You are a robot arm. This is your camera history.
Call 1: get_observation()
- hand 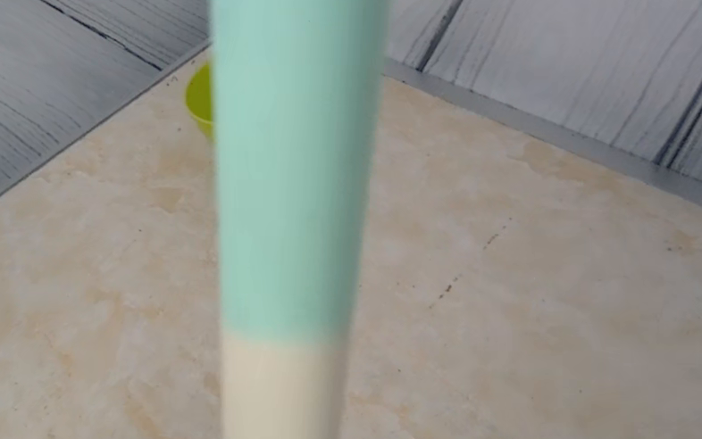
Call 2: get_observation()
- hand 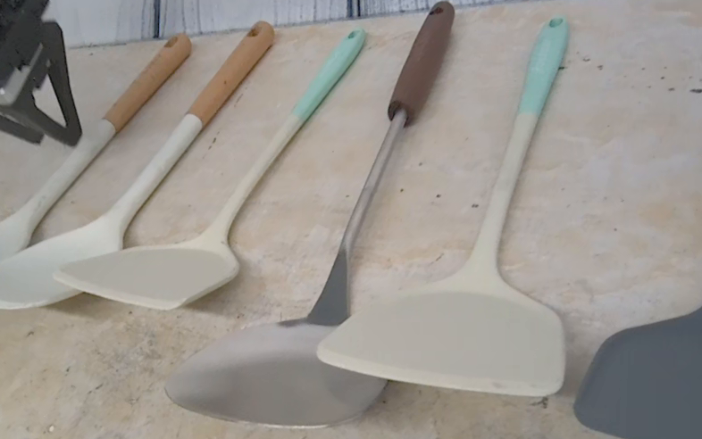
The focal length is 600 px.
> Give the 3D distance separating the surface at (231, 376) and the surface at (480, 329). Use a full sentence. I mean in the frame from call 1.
Measured point to point, the surface at (231, 376) and the surface at (480, 329) are 36.8 cm apart.
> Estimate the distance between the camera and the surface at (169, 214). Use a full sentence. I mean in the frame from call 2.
The camera sees the surface at (169, 214) at a depth of 40.7 cm.
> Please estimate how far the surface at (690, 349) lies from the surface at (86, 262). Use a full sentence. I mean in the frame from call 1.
The surface at (690, 349) and the surface at (86, 262) sit about 43.4 cm from each other.
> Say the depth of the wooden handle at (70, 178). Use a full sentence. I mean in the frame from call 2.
In camera coordinates, the wooden handle at (70, 178) has a depth of 46.5 cm.
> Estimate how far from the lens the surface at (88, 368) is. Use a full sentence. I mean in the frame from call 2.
From where the picture was taken, the surface at (88, 368) is about 32.0 cm away.
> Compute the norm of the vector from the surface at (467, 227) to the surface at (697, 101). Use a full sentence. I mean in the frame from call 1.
The actual distance between the surface at (467, 227) and the surface at (697, 101) is close to 15.8 cm.
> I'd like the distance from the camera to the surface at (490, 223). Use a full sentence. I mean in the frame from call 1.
Along the camera's viewing axis, the surface at (490, 223) is 45.7 cm out.
